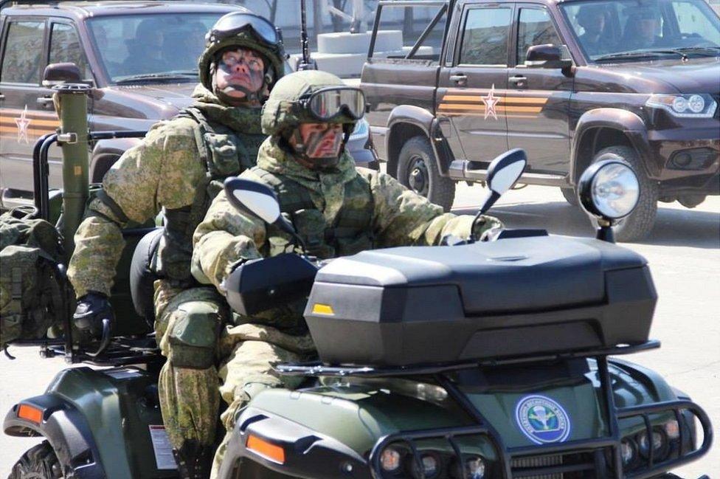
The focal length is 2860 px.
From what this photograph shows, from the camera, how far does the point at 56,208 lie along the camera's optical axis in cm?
1072

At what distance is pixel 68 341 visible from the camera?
31.2ft

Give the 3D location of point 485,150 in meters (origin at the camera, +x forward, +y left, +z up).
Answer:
(26.09, -1.14, 0.81)

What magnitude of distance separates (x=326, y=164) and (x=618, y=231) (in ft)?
49.6

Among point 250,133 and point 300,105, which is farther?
point 250,133

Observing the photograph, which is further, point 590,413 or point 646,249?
point 646,249

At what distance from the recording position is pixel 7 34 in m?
24.0

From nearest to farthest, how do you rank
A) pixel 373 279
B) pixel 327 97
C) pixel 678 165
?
pixel 373 279
pixel 327 97
pixel 678 165

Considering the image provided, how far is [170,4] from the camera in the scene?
2287 centimetres

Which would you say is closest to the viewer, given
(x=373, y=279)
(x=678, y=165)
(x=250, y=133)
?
(x=373, y=279)

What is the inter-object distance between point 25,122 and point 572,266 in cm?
1705

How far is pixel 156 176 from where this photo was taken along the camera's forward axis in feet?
31.4

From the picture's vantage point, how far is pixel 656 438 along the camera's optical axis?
7172 mm

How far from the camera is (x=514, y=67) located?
83.6ft

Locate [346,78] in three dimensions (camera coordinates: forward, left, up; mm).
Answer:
(54937, 263, 3094)

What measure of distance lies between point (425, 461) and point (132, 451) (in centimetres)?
238

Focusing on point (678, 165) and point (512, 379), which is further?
point (678, 165)

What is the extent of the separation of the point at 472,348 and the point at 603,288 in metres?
0.40

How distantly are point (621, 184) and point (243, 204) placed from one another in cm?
118

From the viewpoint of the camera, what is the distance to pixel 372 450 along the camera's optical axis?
6.45m

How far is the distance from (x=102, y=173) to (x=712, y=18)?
6.95 meters

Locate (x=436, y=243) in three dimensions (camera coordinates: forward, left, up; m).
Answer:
(8.40, -0.22, -0.01)

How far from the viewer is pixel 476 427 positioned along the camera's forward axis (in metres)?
6.52
